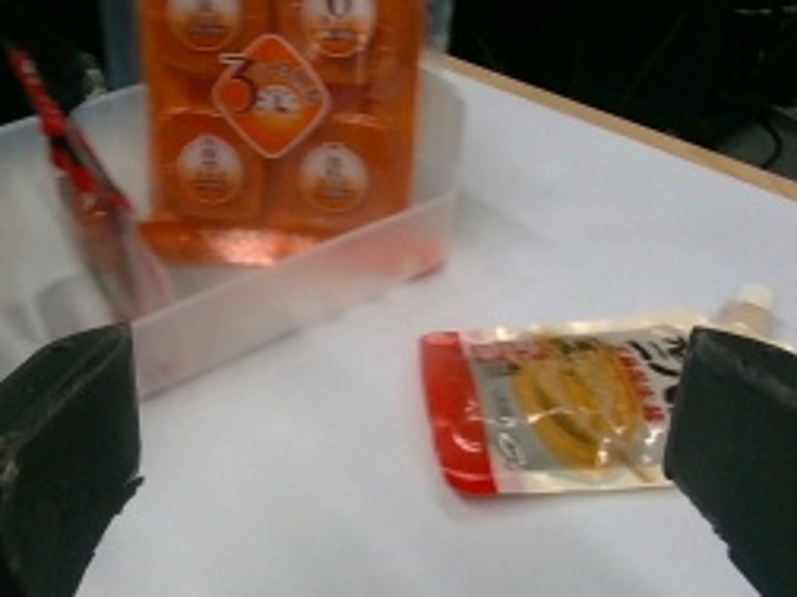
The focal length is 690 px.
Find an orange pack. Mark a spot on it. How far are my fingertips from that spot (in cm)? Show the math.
Where the fingertips would meet: at (388, 374), depth ≈ 11.2 cm
Orange pack: at (283, 36), depth ≈ 34.0 cm
Forward = object depth − fingertip depth = 34.0 − 11.2 = 22.8 cm
Right of the fingertips ≈ -3.4 cm
Down from the fingertips ≈ -15.4 cm
Total distance = √(forward² + right² + down²) = √(22.8² + (-3.4)² + (-15.4)²) = 27.7 cm
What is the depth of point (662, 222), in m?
0.392
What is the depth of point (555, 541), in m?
0.252
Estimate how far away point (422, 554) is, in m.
0.253
